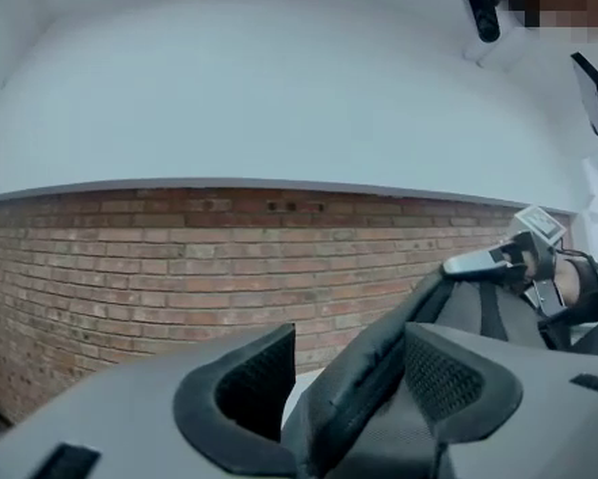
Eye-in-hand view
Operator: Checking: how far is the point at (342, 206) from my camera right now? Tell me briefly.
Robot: Maybe 0.846 metres.
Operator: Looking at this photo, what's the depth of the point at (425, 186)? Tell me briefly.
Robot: Maybe 0.752 metres.
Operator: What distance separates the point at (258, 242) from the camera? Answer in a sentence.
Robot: The camera is 0.798 metres from the point at (258, 242).
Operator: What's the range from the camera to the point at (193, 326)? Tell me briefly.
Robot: Close to 0.738 metres.
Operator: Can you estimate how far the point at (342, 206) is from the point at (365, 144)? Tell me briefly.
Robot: Estimated: 0.280 metres.
